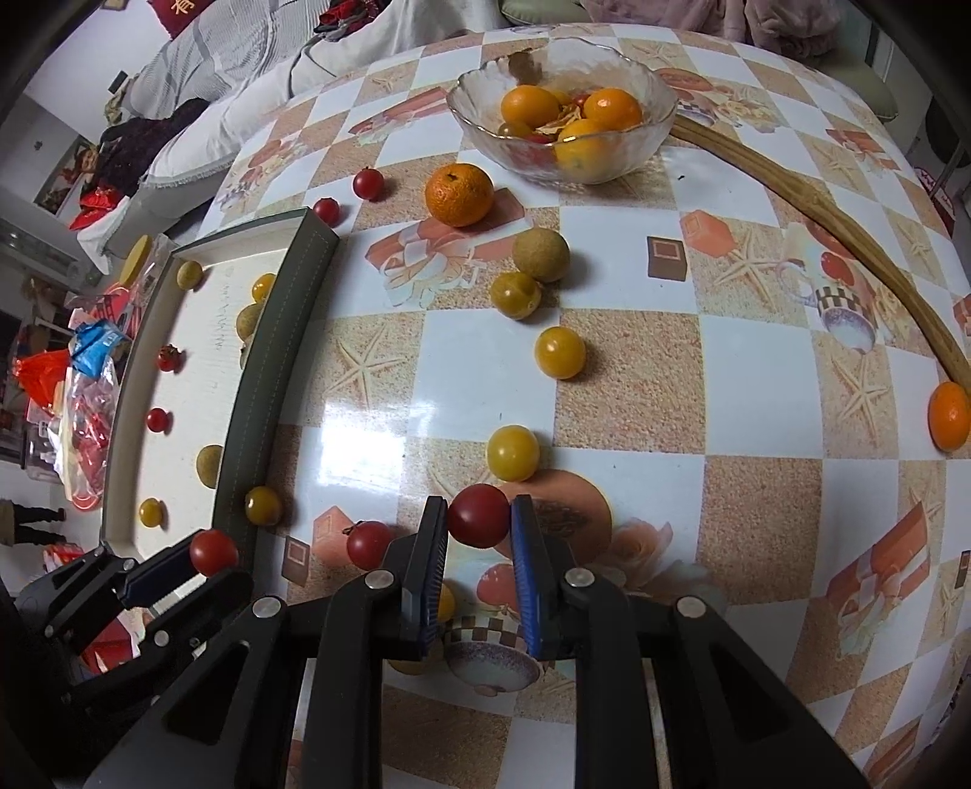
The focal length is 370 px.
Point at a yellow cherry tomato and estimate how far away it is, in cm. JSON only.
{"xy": [514, 448], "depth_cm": 13.8}
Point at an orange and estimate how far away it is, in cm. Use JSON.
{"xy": [456, 190], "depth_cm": 16.2}
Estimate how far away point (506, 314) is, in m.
0.16
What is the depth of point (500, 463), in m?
0.14
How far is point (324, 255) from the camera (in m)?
0.20
